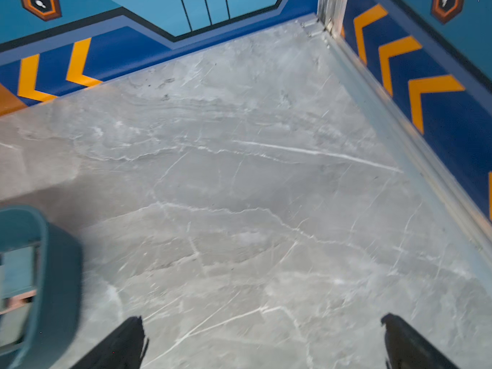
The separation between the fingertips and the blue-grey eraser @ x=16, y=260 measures 31.2 cm.
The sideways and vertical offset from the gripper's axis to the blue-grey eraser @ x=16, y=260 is 26.6 cm to the left and 9.0 cm down.
